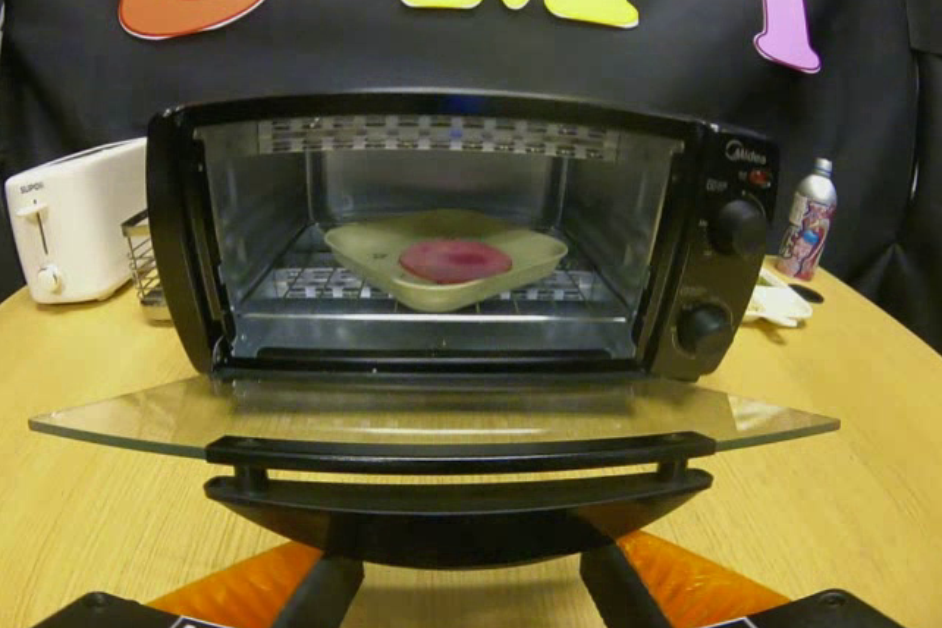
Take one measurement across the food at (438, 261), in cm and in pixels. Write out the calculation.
True size ~ 7.2 cm
Opposite edges: (399, 261), (511, 261)
Size in the image = 511 - 399 = 112 px
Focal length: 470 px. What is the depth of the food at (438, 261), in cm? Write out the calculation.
Distance = focal length * true size / size in the image = 470 * 7.2 / 112 = 30.2 cm
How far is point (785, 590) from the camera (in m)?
0.150
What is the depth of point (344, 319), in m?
0.269
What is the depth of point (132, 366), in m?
0.275
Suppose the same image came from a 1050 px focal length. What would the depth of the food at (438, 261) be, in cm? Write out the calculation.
Distance = focal length * true size / size in the image = 1050 * 7.2 / 112 = 67.5 cm
